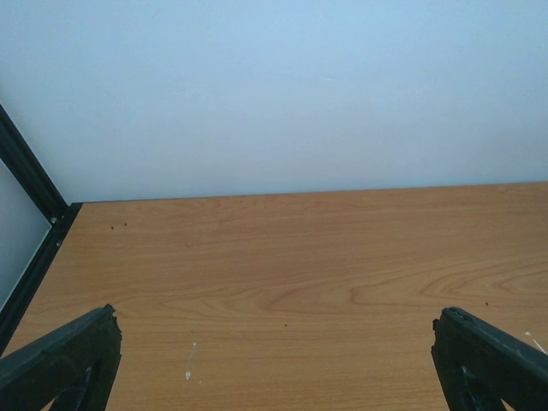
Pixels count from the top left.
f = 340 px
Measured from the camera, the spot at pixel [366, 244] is 48.4 centimetres away.
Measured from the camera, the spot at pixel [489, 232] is 48.9 centimetres away.
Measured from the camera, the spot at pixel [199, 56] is 40.7 centimetres away.
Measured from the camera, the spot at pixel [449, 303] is 41.2 centimetres away.
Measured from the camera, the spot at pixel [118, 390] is 35.5 centimetres away.
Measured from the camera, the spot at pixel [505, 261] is 45.3 centimetres away.
